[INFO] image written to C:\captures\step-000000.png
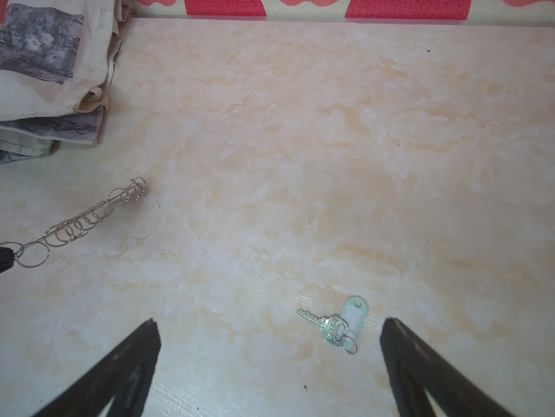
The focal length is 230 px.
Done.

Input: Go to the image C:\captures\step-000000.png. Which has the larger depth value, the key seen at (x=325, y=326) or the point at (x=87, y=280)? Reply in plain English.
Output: The point at (x=87, y=280) is the farther one.
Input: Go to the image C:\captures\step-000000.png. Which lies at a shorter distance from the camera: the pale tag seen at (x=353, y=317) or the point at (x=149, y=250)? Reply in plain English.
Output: That's the pale tag seen at (x=353, y=317).
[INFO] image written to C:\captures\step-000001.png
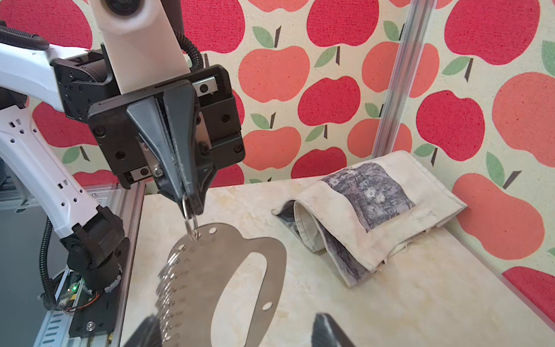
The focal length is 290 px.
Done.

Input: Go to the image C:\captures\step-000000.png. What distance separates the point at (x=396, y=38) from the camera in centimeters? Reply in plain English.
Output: Looks like 35.9 cm.
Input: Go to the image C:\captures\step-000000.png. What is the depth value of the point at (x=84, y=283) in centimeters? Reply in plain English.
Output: Estimated at 30.5 cm.
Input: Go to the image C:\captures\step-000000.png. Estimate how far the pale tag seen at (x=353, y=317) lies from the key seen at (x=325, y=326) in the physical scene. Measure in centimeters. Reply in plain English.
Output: It's about 3.0 cm.
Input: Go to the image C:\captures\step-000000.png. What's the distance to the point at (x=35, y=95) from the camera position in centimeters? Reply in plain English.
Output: 32.8 cm, roughly.
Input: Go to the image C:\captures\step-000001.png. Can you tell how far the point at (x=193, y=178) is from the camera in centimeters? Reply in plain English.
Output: Roughly 14.1 cm from the viewpoint.
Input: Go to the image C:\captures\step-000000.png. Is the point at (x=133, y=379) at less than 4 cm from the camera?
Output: No.
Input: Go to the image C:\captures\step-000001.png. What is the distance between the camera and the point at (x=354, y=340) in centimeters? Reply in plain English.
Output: It's about 49.0 cm away.
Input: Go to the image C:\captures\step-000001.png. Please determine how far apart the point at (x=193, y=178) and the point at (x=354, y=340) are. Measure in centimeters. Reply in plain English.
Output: About 45.9 cm apart.
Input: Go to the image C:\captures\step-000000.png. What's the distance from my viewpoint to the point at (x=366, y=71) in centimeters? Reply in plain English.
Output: Around 34.8 cm.
